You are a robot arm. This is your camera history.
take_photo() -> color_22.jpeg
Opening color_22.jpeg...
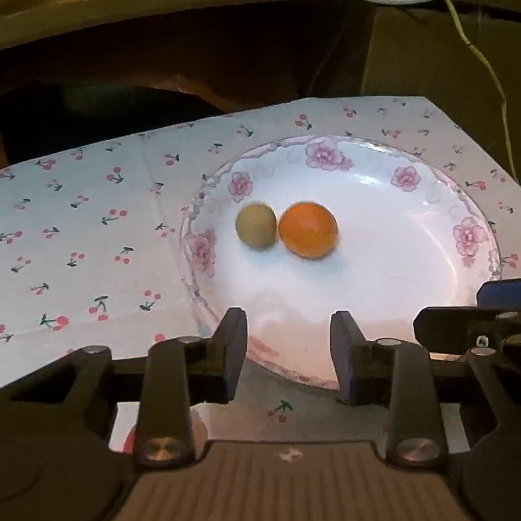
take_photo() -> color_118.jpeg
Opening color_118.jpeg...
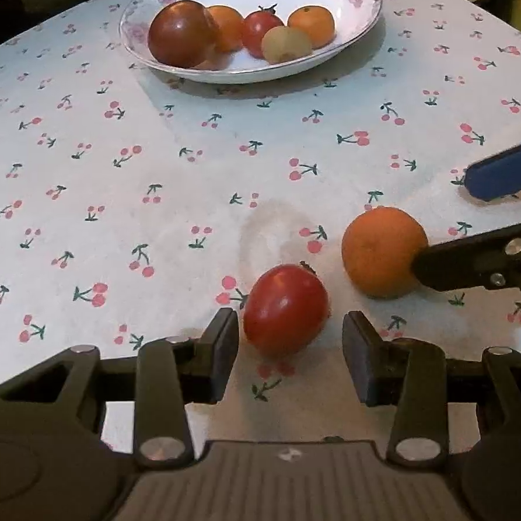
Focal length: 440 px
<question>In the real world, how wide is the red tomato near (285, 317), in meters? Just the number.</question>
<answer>0.033</answer>
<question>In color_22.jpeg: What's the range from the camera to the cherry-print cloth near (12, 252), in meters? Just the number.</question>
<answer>0.246</answer>
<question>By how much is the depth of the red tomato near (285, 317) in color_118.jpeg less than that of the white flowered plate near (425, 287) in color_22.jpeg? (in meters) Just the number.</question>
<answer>0.098</answer>
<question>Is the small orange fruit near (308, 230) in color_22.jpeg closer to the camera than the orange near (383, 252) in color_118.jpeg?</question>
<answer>no</answer>
